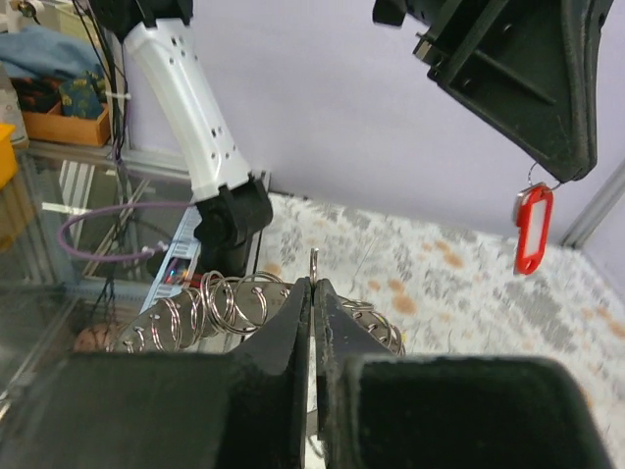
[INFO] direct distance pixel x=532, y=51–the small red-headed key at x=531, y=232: 0.088 m
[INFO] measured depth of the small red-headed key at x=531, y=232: 0.190 m
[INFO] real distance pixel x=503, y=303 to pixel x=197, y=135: 0.554 m
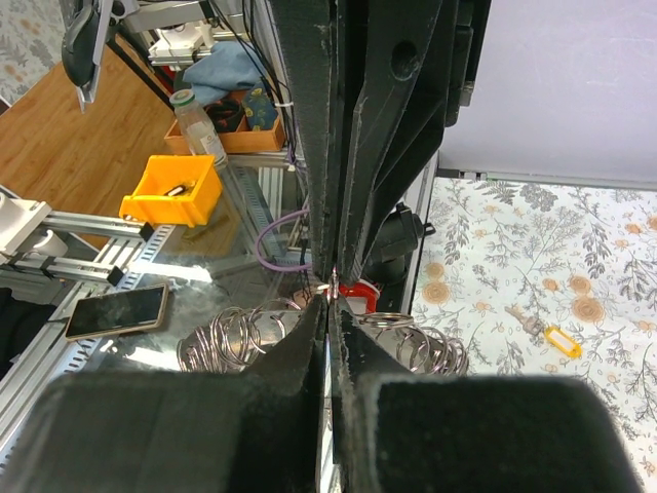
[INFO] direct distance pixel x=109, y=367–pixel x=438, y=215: 0.579 m
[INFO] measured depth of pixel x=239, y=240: 0.726 m
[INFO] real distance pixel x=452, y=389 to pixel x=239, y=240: 0.716 m
